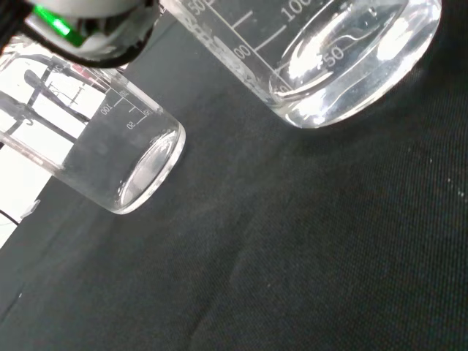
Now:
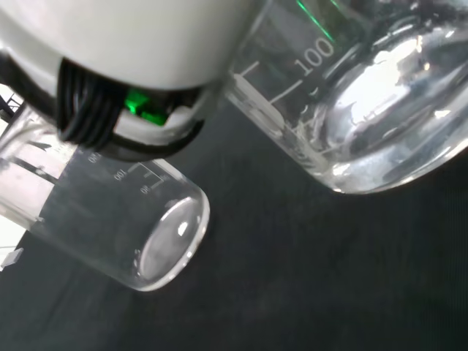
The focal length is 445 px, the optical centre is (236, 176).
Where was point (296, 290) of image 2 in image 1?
[233, 190]
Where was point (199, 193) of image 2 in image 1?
[177, 125]
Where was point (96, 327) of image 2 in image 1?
[82, 248]
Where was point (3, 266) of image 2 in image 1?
[22, 217]
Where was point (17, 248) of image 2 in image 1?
[36, 200]
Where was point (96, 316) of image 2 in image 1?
[84, 240]
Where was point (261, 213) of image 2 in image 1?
[222, 136]
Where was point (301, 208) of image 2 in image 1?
[252, 127]
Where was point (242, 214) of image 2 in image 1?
[208, 140]
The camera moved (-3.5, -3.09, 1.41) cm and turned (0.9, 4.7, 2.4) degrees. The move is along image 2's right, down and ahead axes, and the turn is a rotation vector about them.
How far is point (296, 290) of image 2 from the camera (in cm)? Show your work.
Same point in image 1: (233, 190)
Lens distortion: small
With the camera's turn undone = (233, 190) rotated by (-0.9, -4.7, -2.4) degrees = (197, 198)
Shift in x = 197 - 296 = -99 px
Pixels from centre = 197 - 236 = -39 px
Depth = (focal length * move right - pixels from centre * move ahead) / shift = (445 * (-3.5) - (-39) * 1.41) / (-99) = (-1557.5 - (-54.99)) / (-99) = -1502.51 / (-99) = 15.2 cm
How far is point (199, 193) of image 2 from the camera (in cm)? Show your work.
Same point in image 1: (177, 125)
Lens distortion: small
With the camera's turn undone = (177, 125) rotated by (-0.9, -4.7, -2.4) degrees = (138, 135)
Shift in x = 138 - 199 = -61 px
Pixels from centre = 138 - 236 = -98 px
Depth = (focal length * move right - pixels from centre * move ahead) / shift = (445 * (-3.5) - (-98) * 1.41) / (-61) = (-1557.5 - (-138.18)) / (-61) = -1419.32 / (-61) = 23.3 cm
